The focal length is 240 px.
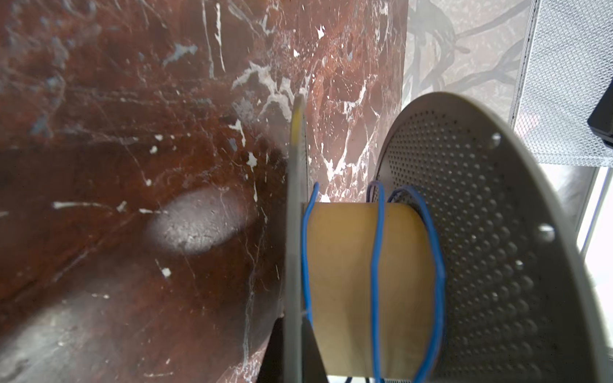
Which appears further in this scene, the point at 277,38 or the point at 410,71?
the point at 410,71

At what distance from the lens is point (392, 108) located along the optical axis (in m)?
0.514

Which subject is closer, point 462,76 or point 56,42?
point 56,42

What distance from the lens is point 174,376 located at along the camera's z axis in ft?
0.445

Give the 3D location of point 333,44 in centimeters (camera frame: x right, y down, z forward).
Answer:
(2.7, -14.2, 25.5)

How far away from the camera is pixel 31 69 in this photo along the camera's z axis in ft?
0.247

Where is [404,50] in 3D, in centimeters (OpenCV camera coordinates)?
(20.8, -28.3, 54.0)

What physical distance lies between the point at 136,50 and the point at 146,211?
0.066 metres

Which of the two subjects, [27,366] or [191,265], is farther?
[191,265]

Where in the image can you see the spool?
(493, 258)

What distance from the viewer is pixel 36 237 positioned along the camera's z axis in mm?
80

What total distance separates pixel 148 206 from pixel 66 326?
5.1 cm

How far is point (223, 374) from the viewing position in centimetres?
17.0

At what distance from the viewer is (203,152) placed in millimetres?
135

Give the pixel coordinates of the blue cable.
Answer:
(375, 277)

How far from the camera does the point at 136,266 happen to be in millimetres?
111

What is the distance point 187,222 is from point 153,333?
55 millimetres

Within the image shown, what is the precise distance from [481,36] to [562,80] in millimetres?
168

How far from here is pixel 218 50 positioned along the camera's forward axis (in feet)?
0.445
